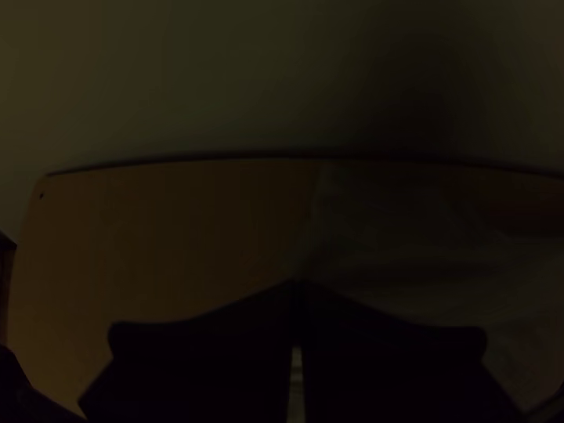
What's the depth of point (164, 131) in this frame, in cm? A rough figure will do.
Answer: Somewhere near 24 centimeters.
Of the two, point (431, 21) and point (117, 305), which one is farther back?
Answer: The more distant is point (117, 305).
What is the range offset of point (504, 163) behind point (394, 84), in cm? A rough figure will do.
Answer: It's 9 centimeters farther away.
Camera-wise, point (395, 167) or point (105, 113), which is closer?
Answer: Going with point (105, 113).
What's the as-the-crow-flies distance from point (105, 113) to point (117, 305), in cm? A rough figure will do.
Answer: Estimated: 18 centimeters.
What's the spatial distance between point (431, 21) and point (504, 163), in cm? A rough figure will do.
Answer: About 27 centimeters apart.
